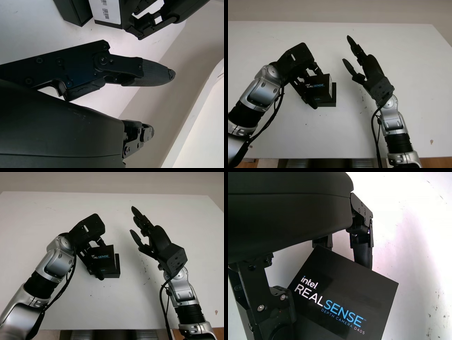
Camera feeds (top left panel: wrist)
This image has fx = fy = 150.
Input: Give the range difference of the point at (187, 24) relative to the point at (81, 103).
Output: 51.9 centimeters.
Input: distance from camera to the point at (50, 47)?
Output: 22.0 centimeters.
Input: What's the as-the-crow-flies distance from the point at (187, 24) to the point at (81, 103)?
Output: 84.1 centimeters.
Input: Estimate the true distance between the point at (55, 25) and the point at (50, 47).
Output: 3.2 centimeters.
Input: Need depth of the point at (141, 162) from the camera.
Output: 67.4 centimeters.
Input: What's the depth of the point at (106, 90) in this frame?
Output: 45.0 centimeters.
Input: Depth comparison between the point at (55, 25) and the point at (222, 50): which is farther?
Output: The point at (222, 50).
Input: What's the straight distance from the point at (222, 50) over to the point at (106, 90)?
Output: 78.6 centimeters.
